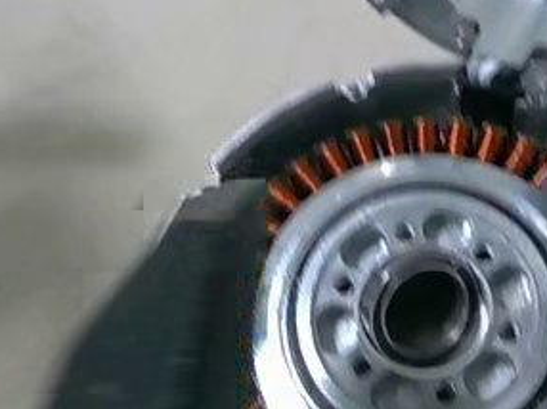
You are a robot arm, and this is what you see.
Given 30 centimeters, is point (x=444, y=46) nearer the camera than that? yes
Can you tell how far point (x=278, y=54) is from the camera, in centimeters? Maybe 18 centimeters.
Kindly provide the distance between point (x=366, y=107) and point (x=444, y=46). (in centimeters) Best guess: 2 centimeters.
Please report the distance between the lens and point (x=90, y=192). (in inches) Point (x=90, y=192) sits about 7 inches away.
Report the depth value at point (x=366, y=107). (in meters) Its depth is about 0.14 meters.
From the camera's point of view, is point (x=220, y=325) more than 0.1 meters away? no
